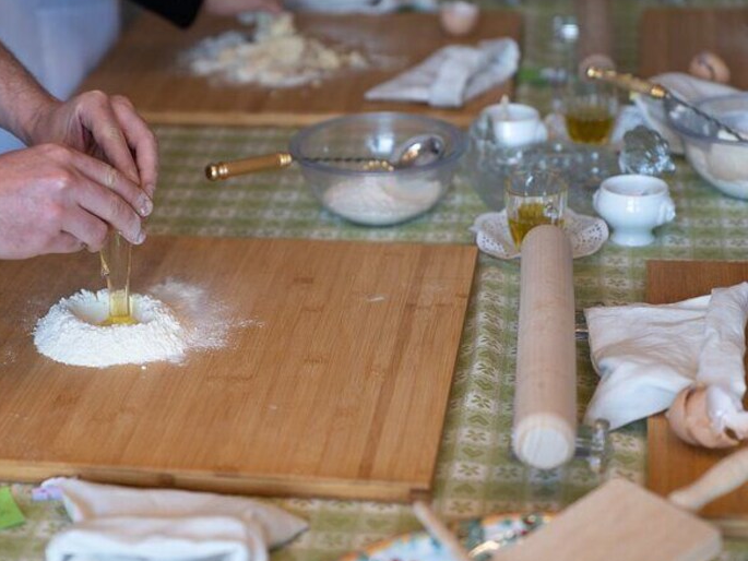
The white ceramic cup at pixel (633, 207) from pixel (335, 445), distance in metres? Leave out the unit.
0.57
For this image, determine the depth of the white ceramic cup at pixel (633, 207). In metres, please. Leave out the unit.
2.35
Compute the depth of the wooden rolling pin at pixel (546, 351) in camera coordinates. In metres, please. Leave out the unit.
1.97
